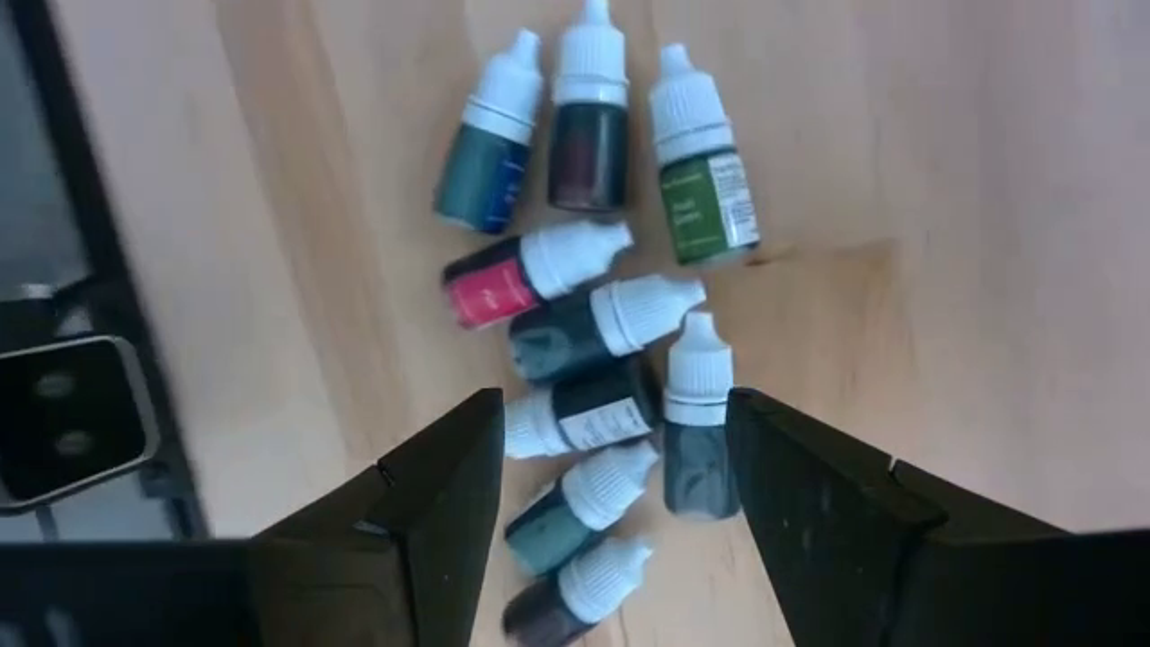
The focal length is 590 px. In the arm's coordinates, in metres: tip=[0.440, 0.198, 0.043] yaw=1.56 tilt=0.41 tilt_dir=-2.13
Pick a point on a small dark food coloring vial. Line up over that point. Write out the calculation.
Small dark food coloring vial: pixel (588, 132)
Where the gripper would land: (662, 377)
Offset right in the picture ~ -0.018 m
Offset up in the picture ~ 0.056 m
Picture right, in the arm's axes = (cos(yaw), sin(yaw)) = (cos(1.56), sin(1.56)) = (0.011, 1.000)
Picture up, in the arm's axes = (-sin(yaw), cos(yaw)) = (-1.000, 0.011)
Move = offset right * picture right + offset up * picture up = -0.018 * (0.011, 1.000) + 0.056 * (-1.000, 0.011) = (-0.056, -0.017) m
New position = tip + move = (0.440, 0.198) + (-0.056, -0.017) = (0.384, 0.181) m
Distance to move = sqrt((-0.056)**2 + (-0.017)**2) = 0.059 m
Lined up to begin with (within 0.02 m)? 0.059 >= 0.02, so no
